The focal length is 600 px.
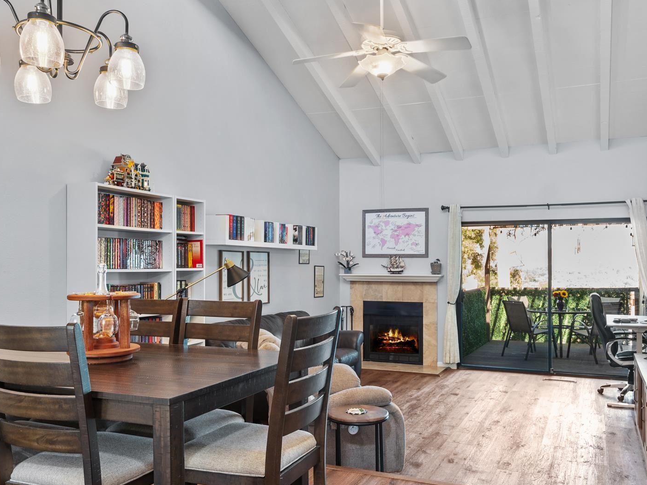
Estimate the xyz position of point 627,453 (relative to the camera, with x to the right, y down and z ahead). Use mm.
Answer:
(2124, 1480, 3959)

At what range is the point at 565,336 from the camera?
7319 millimetres

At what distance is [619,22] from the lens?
5409 mm

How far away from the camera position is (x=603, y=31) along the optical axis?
17.4ft

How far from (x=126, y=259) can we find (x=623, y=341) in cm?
494

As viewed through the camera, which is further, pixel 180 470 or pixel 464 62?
pixel 464 62

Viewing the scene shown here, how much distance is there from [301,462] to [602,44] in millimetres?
5029

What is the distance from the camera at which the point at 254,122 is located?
6.58 metres

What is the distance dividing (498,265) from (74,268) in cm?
529

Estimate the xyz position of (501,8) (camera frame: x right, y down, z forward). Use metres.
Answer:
(1.65, -2.12, 5.52)

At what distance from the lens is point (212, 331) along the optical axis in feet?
9.06

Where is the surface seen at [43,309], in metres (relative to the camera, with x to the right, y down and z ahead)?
(-1.88, 0.47, 4.15)

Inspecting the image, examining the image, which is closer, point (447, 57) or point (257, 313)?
point (257, 313)

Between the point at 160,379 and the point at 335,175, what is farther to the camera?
the point at 335,175

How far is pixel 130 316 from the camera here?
2414 mm

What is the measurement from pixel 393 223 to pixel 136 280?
4.06 metres

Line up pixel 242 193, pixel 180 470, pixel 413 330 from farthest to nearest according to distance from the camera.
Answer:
pixel 413 330
pixel 242 193
pixel 180 470

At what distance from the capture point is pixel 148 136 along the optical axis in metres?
5.08

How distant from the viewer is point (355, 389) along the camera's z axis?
363cm

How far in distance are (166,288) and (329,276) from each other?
3.35 m

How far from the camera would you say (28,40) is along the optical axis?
92.3 inches

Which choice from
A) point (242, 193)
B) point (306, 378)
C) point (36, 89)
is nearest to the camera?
point (306, 378)

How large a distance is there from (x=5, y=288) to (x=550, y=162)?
604 centimetres
